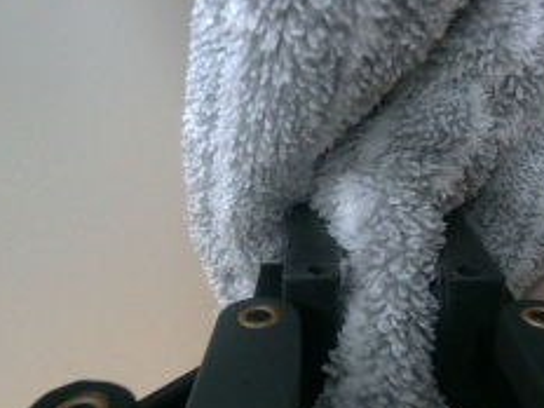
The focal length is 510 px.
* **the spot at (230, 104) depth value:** 8.3 centimetres.
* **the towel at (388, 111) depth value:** 8.6 centimetres.
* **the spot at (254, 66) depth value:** 7.7 centimetres.
